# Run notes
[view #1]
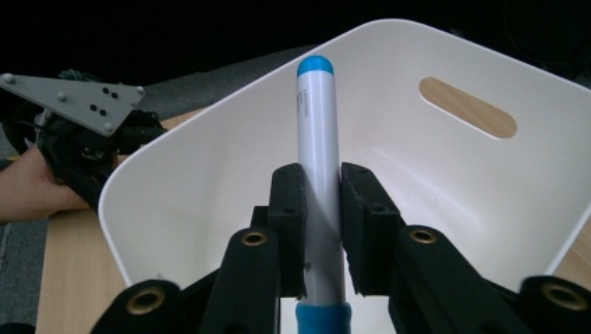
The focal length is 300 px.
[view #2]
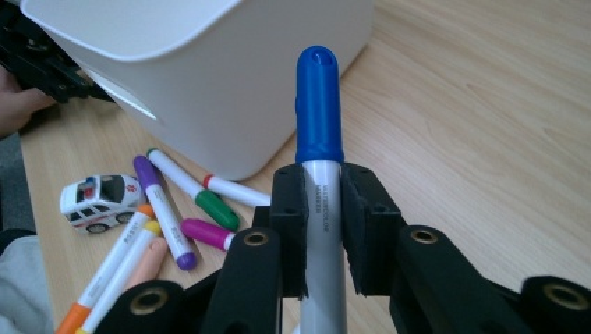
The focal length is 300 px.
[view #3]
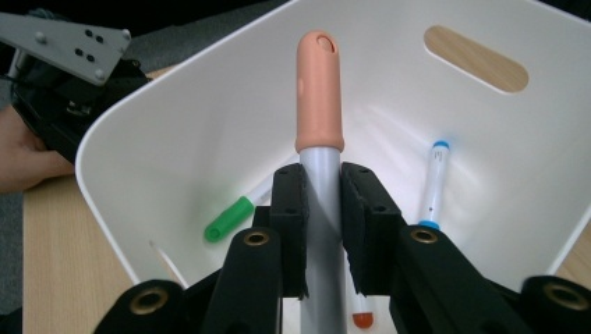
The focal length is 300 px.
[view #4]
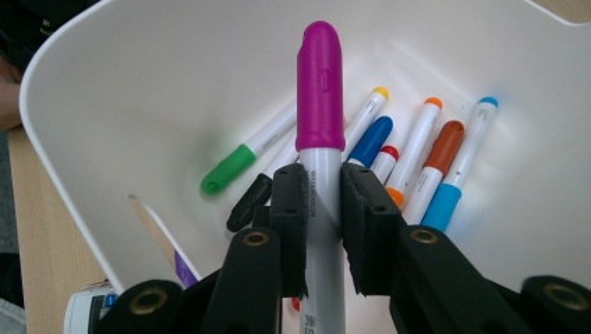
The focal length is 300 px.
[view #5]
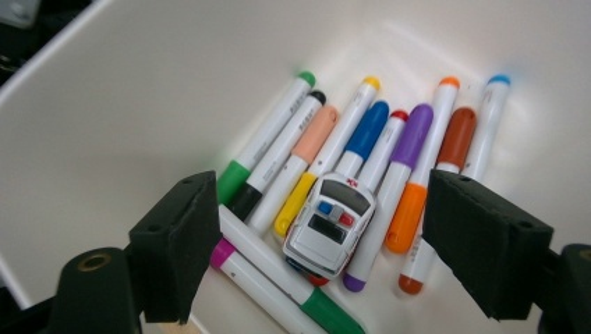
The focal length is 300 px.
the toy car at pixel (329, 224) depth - 0.184m
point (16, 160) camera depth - 0.107m
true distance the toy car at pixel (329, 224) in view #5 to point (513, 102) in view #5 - 0.166m
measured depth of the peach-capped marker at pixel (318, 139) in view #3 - 0.096m
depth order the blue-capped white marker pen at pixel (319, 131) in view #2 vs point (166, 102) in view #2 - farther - Point (166, 102) in view #2
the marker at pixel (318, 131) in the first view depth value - 0.098m
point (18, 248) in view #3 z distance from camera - 0.916m
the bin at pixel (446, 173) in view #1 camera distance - 0.287m
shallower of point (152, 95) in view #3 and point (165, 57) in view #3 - Point (152, 95) in view #3
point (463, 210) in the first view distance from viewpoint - 0.281m
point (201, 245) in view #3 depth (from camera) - 0.251m
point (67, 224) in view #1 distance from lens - 0.318m
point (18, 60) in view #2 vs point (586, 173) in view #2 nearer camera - Point (586, 173) in view #2
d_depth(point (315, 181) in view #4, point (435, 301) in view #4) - 0.046m
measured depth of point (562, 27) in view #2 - 0.305m
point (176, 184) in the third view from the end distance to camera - 0.210m
